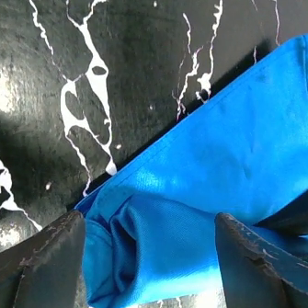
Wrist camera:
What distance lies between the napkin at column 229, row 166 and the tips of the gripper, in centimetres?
9.4
